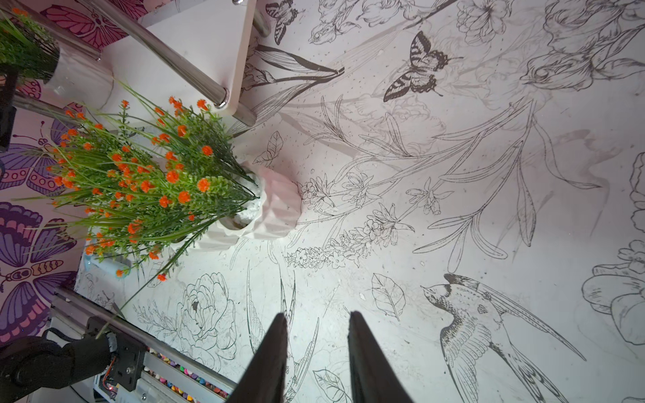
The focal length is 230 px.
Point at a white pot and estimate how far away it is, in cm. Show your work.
Pixel: (81, 80)
Endpoints: (71, 100), (89, 57)
Span in the image = √((89 - 71)² + (100 - 57)²) = 47 px
Real span ≈ 9.1 cm
Depth = focal length × real span / span in the image = 230 × 9.1 / 47 = 44.5 cm
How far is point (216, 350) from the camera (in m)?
0.34
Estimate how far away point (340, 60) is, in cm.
33.0
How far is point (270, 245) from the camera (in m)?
0.33
